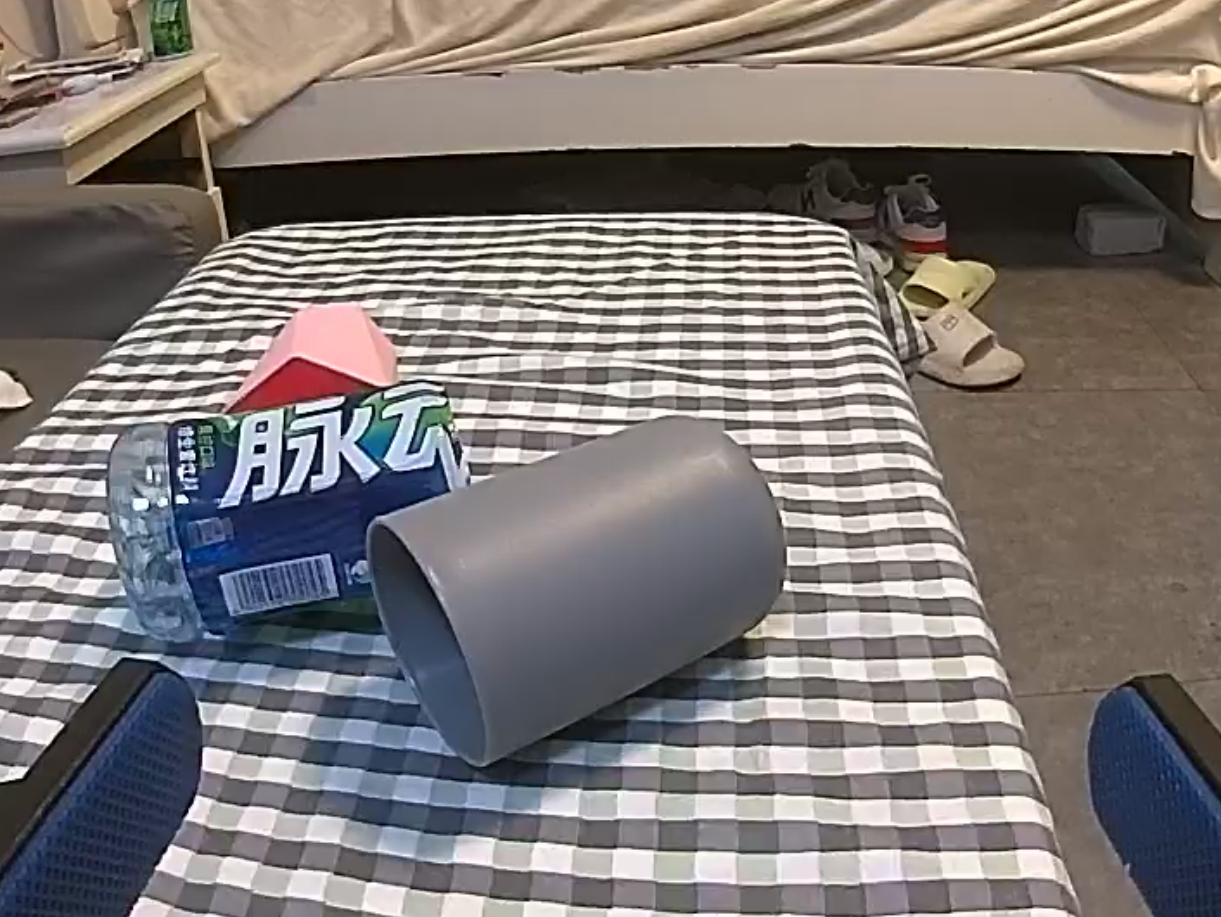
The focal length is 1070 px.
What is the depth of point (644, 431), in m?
0.302
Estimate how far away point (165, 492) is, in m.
0.290
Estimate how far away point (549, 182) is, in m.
2.057
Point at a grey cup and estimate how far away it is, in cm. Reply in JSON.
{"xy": [569, 580], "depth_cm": 25.8}
